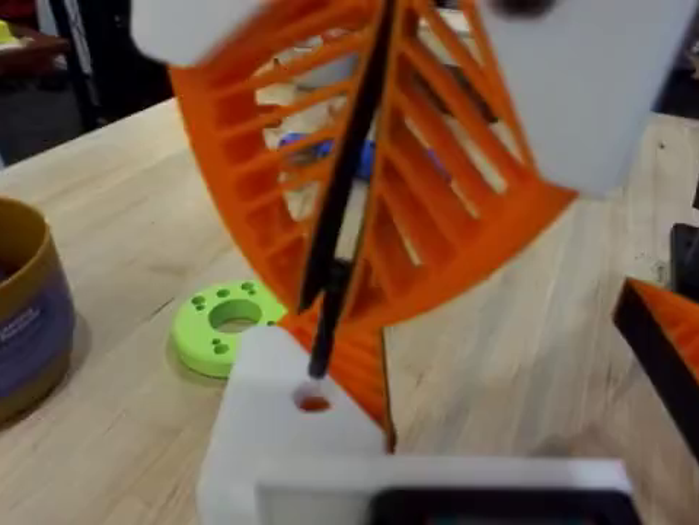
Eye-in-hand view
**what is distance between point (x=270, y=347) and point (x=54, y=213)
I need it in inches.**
19.2 inches

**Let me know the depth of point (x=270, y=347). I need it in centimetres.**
14.6 centimetres

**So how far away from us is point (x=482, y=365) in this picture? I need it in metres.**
0.386 metres

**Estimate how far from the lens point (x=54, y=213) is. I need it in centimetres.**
54.5 centimetres

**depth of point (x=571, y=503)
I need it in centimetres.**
9.2 centimetres

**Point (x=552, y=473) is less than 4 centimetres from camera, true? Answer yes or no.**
No

